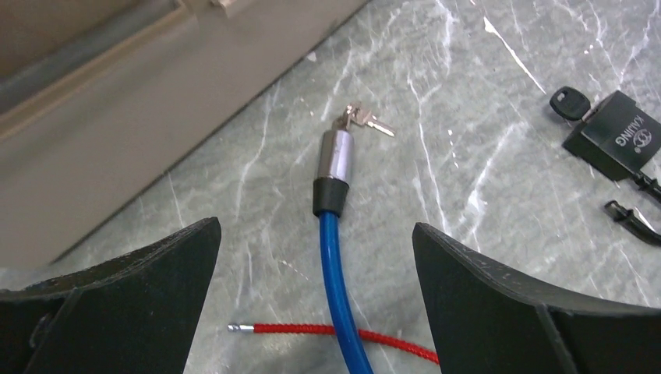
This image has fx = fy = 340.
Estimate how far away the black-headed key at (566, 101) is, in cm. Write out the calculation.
Physical size ≈ 2.7 cm
Endpoints: (554, 92), (584, 114)
Apparent size = √((584 - 554)² + (114 - 92)²) = 37 px
Depth = focal length × physical size / apparent size = 340 × 2.7 / 37 = 24.8 cm
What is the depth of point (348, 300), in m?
0.199
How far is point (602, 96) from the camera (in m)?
0.291
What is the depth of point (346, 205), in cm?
23.8
